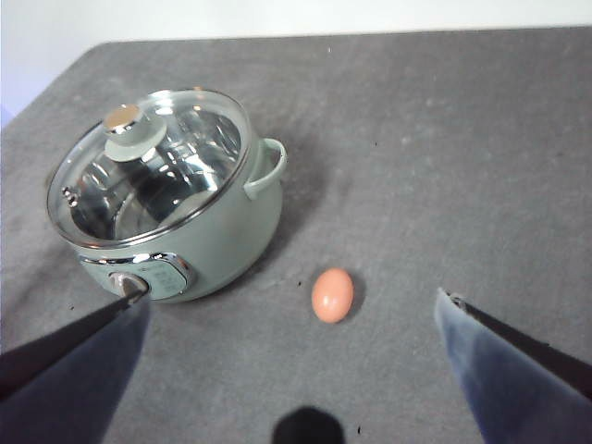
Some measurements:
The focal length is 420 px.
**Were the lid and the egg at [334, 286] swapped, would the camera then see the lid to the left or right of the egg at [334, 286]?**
right

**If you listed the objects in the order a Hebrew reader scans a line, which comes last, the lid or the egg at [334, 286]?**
the lid

